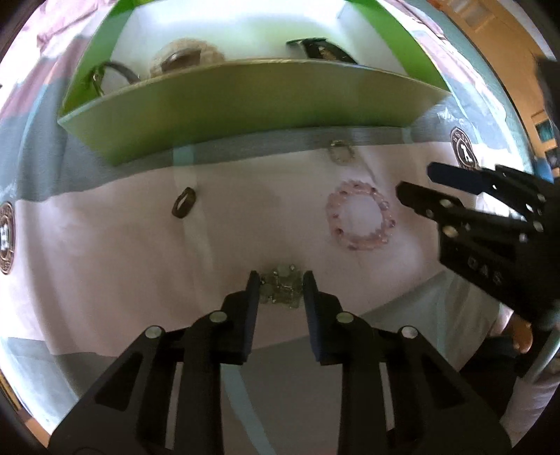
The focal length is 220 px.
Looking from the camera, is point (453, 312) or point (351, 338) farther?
point (453, 312)

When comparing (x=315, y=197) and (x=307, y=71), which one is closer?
(x=307, y=71)

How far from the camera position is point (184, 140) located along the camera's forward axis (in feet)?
0.439

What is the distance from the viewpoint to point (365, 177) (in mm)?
165

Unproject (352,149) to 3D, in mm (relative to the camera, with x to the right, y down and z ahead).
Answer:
(61, -62, 167)

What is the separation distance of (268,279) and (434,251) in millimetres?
162

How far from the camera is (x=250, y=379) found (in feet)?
0.410

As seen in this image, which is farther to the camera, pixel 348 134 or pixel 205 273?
pixel 348 134

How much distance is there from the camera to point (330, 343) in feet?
0.219

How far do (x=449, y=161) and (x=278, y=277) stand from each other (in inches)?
9.59

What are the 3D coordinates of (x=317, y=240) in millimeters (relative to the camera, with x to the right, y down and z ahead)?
(26, 13, 150)

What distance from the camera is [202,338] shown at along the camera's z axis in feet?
0.213

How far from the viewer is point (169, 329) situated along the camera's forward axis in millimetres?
120

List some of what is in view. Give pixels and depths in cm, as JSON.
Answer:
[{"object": "bedspread", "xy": [105, 266], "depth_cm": 11.5}]

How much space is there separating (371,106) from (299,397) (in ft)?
0.772

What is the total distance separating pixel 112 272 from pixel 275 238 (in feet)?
0.400

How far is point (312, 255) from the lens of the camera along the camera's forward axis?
0.147 metres

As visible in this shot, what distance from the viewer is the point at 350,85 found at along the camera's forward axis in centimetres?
10.9
